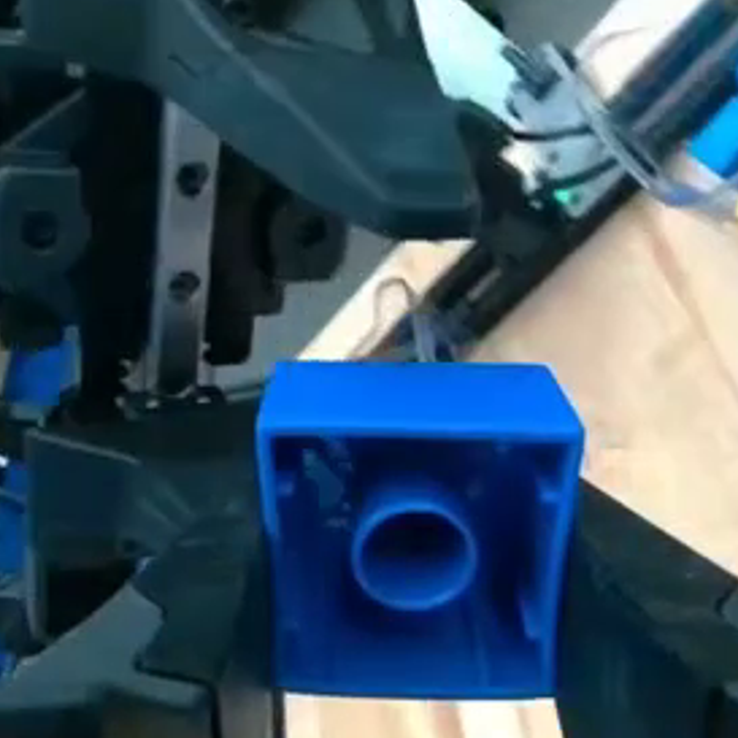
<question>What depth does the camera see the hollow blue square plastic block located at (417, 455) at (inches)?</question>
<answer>3.7</answer>
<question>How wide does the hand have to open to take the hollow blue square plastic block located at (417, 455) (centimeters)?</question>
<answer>3.1</answer>
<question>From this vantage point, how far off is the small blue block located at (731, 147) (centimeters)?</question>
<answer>46.9</answer>
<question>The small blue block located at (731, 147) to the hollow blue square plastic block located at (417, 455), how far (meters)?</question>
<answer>0.448</answer>
